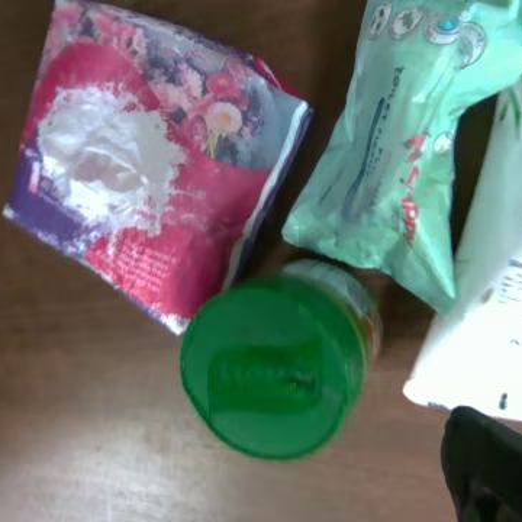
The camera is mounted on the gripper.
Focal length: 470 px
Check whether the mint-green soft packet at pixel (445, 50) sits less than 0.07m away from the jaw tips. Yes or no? No.
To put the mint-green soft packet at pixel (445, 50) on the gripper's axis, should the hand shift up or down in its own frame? Up.
